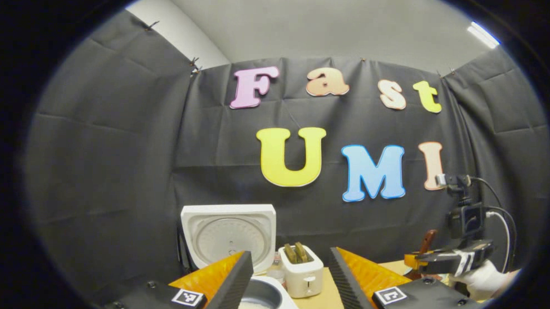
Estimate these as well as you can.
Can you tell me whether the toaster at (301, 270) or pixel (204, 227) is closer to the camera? pixel (204, 227)
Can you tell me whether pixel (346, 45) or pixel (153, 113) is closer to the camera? pixel (153, 113)
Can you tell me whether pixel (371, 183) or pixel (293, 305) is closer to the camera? pixel (293, 305)
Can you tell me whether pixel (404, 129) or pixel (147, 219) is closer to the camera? pixel (147, 219)
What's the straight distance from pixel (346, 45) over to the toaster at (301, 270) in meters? 2.532m
